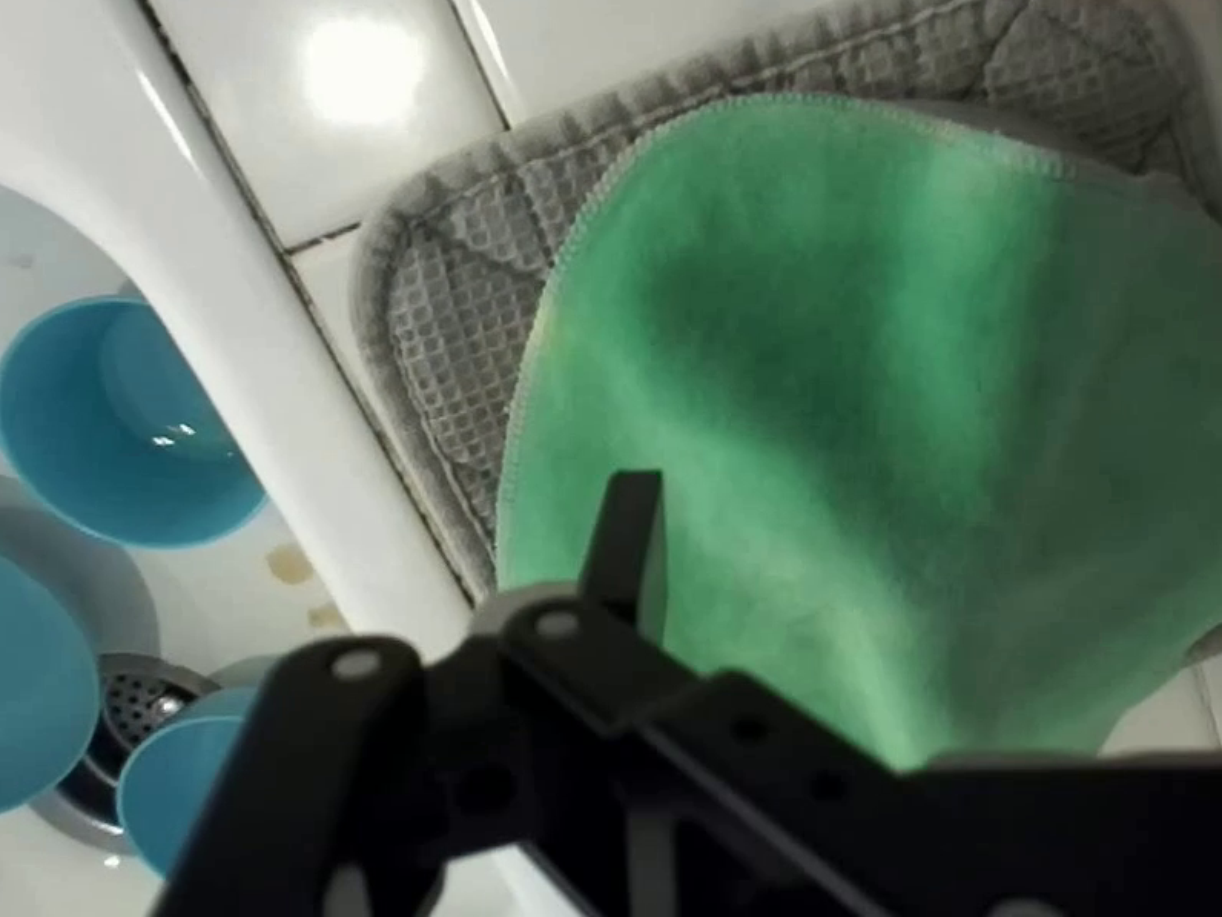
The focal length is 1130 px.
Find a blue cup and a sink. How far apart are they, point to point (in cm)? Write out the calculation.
Blue cup: pixel (134, 427), depth ≈ 41.9 cm
Sink: pixel (186, 258), depth ≈ 24.0 cm
Difference across the image ≈ 11.9 cm
Depth difference = 41.9 - 24.0 = 17.9 cm
Distance = √(difference across the image² + depth difference²) = √(11.9² + 17.9²) = 21.5 cm
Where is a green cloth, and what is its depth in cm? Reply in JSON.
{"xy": [771, 427], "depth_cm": 21.0}
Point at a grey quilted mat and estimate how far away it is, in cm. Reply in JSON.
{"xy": [464, 311], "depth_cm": 24.0}
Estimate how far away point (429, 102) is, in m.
0.235
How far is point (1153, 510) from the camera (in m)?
0.229
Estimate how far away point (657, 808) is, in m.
0.093
